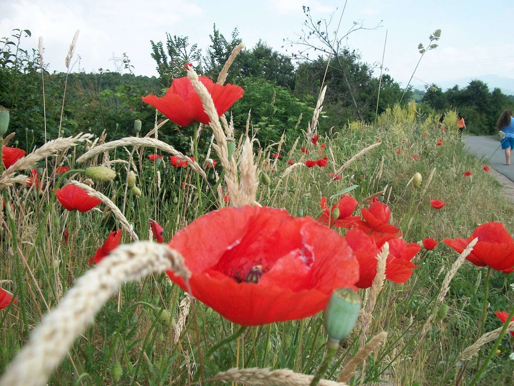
Q: I'd like to know which is nearer the camera: the spot at (247,216) or the spot at (290,311).
A: The spot at (290,311).
Q: How much distance separates the camera from the green poppy seed pod at (341,313) (centimetres)?
A: 19 centimetres.
Q: Please tell me the depth of the spot at (260,242) as seen from the camera. Give it in centimetres.
A: 24 centimetres.
Q: Give me the depth of the spot at (328,238). Give it in centimetres.
A: 22 centimetres.
